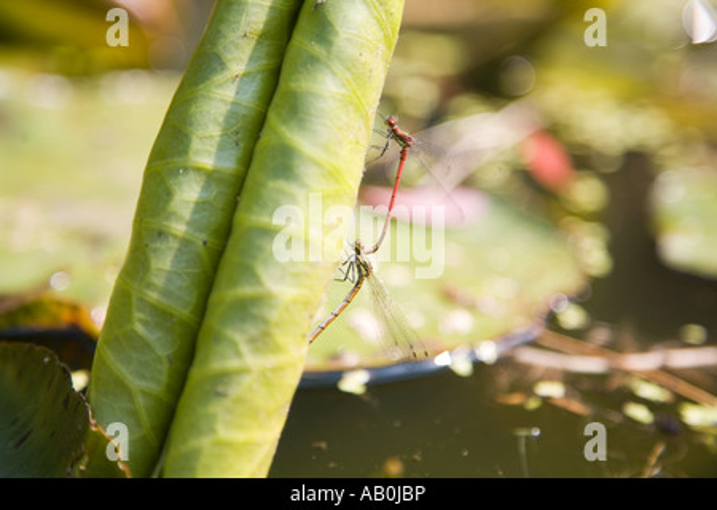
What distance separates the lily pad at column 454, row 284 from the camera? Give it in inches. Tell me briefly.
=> That's 11 inches.
